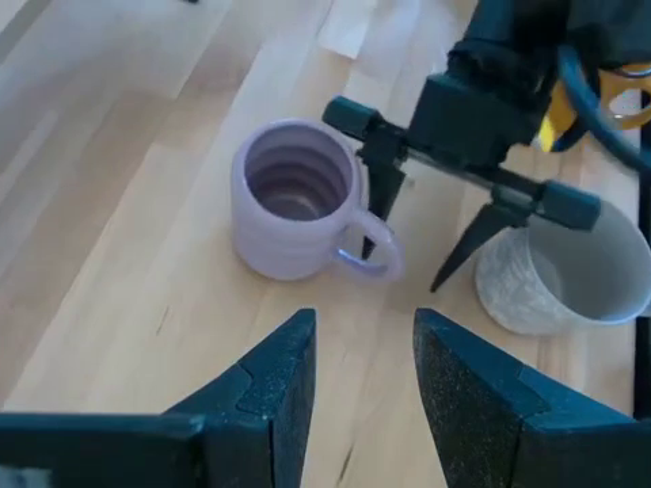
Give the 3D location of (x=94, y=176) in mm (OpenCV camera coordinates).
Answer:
(-195, -56, 367)

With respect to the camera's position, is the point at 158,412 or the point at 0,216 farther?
the point at 0,216

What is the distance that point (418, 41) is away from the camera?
49.0 centimetres

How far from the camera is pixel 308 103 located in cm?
43.2

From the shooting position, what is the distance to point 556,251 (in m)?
0.389

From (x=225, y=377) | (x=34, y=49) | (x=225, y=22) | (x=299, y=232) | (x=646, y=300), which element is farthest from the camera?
(x=225, y=22)

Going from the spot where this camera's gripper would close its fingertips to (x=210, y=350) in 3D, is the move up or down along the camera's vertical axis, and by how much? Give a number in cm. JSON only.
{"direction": "down", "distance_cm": 6.1}

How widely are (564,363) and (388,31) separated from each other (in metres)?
0.383

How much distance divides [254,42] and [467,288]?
32.1 centimetres

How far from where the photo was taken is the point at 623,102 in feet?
1.613

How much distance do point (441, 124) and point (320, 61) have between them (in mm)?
240

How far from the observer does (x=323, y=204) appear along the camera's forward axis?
1.152ft

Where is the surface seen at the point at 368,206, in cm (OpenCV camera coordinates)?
(3.3, -2.8, 33.7)

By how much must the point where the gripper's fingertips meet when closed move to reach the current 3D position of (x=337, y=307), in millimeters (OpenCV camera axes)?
(0, 32, 254)

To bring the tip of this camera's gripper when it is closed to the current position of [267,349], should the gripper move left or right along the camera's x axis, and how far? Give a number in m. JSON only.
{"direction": "left", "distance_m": 0.020}

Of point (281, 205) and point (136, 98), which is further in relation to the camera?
point (136, 98)

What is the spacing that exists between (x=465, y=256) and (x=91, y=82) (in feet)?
1.186

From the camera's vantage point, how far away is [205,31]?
443 mm

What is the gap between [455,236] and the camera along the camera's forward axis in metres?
0.407

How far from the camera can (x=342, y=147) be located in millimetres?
295

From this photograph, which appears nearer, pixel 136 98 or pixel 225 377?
pixel 225 377

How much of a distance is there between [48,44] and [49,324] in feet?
0.874

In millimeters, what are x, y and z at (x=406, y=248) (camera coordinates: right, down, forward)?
(72, 4, 393)

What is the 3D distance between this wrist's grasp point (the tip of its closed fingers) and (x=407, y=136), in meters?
0.200

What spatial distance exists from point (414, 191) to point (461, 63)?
0.543ft

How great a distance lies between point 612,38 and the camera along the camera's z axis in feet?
0.655

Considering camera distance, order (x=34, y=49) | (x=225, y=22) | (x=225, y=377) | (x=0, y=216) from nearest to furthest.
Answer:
(x=225, y=377) → (x=0, y=216) → (x=34, y=49) → (x=225, y=22)
